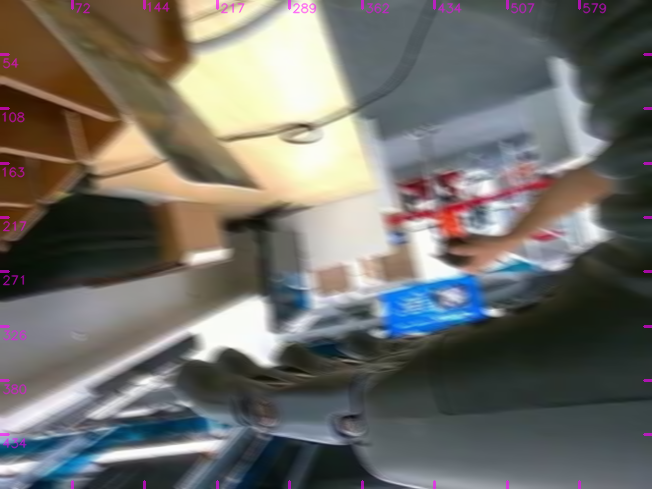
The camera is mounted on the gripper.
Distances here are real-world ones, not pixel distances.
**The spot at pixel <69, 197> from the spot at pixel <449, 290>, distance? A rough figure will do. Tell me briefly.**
Approximately 4.93 m.

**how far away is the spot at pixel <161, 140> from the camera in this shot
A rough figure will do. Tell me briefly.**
It's 0.09 m away.

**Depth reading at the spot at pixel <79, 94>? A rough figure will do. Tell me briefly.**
The spot at pixel <79, 94> sits about 0.13 m away.

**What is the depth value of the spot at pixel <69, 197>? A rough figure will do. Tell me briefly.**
Somewhere near 0.50 m.

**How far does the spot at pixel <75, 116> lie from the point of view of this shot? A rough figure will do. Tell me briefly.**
0.15 m or so.

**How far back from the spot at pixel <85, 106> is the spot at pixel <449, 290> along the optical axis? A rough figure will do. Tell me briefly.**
Approximately 4.97 m.

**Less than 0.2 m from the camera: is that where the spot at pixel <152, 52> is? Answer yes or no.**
Yes

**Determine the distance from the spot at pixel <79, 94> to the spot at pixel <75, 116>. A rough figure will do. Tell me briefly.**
Estimated: 0.03 m.

